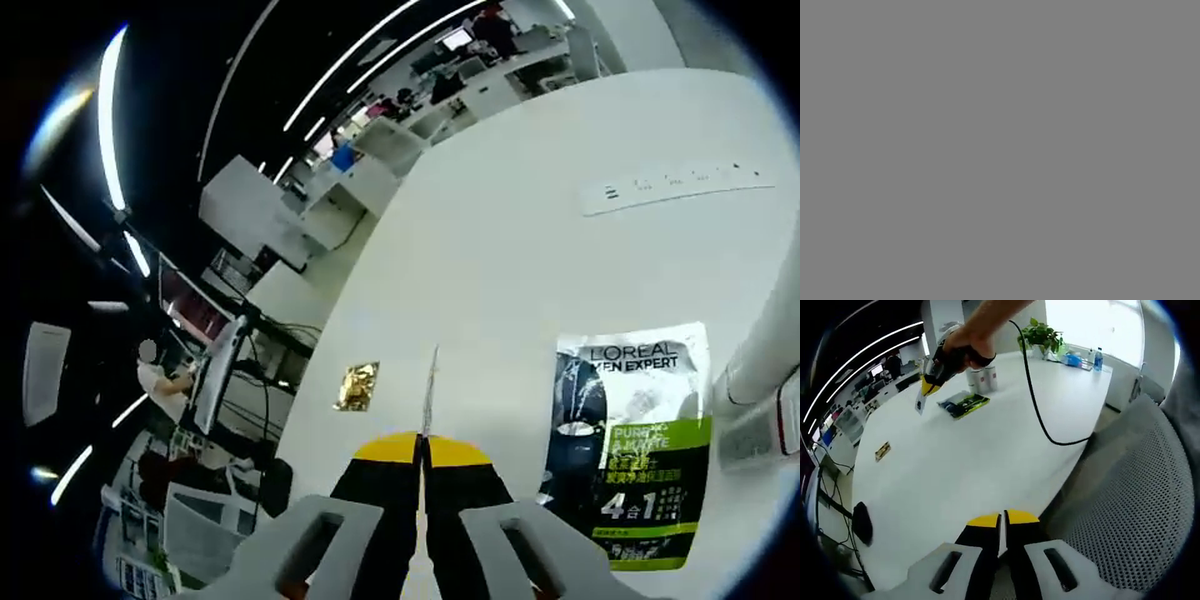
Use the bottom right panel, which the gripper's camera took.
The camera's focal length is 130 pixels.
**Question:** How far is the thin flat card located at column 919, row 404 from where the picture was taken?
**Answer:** 10.8 in

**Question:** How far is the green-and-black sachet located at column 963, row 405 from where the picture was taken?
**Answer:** 13.8 in

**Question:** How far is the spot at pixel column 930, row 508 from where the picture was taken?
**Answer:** 6.5 in

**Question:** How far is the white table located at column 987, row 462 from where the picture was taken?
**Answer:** 8.4 in

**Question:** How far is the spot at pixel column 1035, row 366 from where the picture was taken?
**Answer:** 25.1 in

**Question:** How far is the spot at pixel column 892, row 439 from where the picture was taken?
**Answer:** 11.9 in

